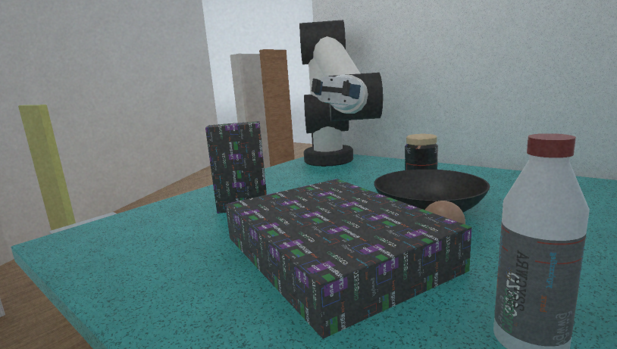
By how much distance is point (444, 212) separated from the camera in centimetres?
48.4

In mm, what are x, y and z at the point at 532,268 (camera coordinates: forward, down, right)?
(280, 72, 171)

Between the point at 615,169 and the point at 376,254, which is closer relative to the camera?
the point at 376,254

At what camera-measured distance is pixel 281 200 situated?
1.802 ft

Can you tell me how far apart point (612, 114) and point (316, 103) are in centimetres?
62.3

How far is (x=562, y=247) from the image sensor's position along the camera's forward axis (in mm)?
268

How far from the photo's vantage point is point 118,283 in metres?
0.455

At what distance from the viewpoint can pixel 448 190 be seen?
66.9 centimetres

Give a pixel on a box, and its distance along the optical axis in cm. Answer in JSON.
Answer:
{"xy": [346, 250], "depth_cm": 37.9}

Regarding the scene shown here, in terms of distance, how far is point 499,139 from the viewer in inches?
33.19

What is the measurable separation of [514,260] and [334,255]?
0.159 meters

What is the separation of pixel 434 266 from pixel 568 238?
0.149m

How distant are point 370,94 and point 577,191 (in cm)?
57.5

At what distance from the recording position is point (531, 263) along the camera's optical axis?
0.916 ft

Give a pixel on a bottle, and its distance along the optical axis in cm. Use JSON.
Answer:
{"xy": [541, 251], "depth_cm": 27.3}

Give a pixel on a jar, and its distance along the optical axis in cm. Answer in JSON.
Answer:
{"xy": [421, 152], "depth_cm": 72.6}

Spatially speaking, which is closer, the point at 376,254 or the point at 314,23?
the point at 376,254

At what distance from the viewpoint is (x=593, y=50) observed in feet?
2.297

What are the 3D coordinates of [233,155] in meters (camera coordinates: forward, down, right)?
(0.654, -0.034, -0.135)

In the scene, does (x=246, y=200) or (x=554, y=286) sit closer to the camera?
(x=554, y=286)
